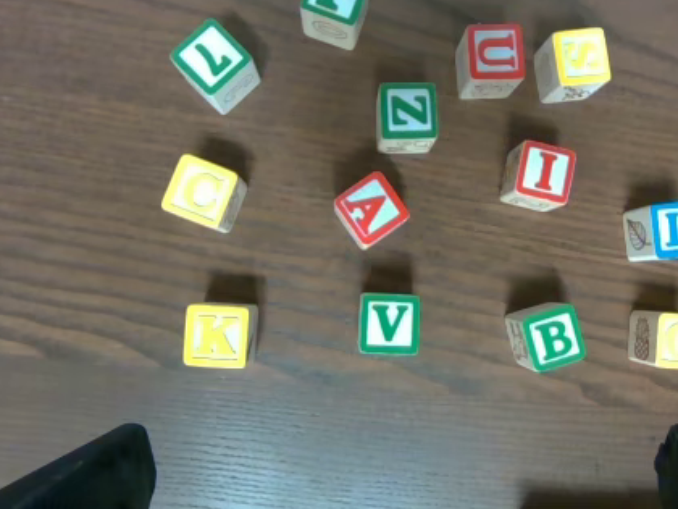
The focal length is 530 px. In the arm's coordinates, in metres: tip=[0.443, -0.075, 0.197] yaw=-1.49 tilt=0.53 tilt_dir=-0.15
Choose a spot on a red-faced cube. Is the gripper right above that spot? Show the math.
Red-faced cube: at (370, 207)
Going straight down, the gripper lands at: (351, 352)
Offset right in the image: about 0.007 m
Offset up in the image: about 0.077 m
Image right, in the arm's axes = (cos(yaw), sin(yaw)) = (cos(-1.49), sin(-1.49)) = (0.081, -0.997)
Image up, in the arm's axes = (-sin(yaw), cos(yaw)) = (0.997, 0.081)
Move = offset right * image right + offset up * image up = 0.007 * (0.081, -0.997) + 0.077 * (0.997, 0.081) = (0.077, -0.001) m
Target = tip + move = (0.443, -0.075) + (0.077, -0.001) = (0.520, -0.076) m
Length of the move = sqrt(0.077^2 + (-0.001)^2) = 0.077 m
Lined up (within 0.02 m)? 0.077 >= 0.02, so no
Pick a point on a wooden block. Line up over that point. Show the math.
Wooden block: at (205, 194)
Going straight down, the gripper lands at: (351, 352)
Offset right in the image: about -0.074 m
Offset up in the image: about 0.080 m
Image right, in the arm's axes = (cos(yaw), sin(yaw)) = (cos(-1.49), sin(-1.49)) = (0.081, -0.997)
Image up, in the arm's axes = (-sin(yaw), cos(yaw)) = (0.997, 0.081)
Move = offset right * image right + offset up * image up = -0.074 * (0.081, -0.997) + 0.080 * (0.997, 0.081) = (0.074, 0.080) m
Target = tip + move = (0.443, -0.075) + (0.074, 0.080) = (0.517, 0.005) m
Length of the move = sqrt(0.074^2 + 0.080^2) = 0.109 m
Already lined up (within 0.02 m)? 0.109 >= 0.02, so no
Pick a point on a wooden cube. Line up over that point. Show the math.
Wooden cube: at (570, 58)
Going straight down, the gripper lands at: (351, 352)
Offset right in the image: about 0.114 m
Offset up in the image: about 0.160 m
Image right, in the arm's axes = (cos(yaw), sin(yaw)) = (cos(-1.49), sin(-1.49)) = (0.081, -0.997)
Image up, in the arm's axes = (-sin(yaw), cos(yaw)) = (0.997, 0.081)
Move = offset right * image right + offset up * image up = 0.114 * (0.081, -0.997) + 0.160 * (0.997, 0.081) = (0.169, -0.101) m
Target = tip + move = (0.443, -0.075) + (0.169, -0.101) = (0.612, -0.176) m
Length of the move = sqrt(0.169^2 + (-0.101)^2) = 0.197 m
Already lined up (within 0.02 m)? 0.197 >= 0.02, so no
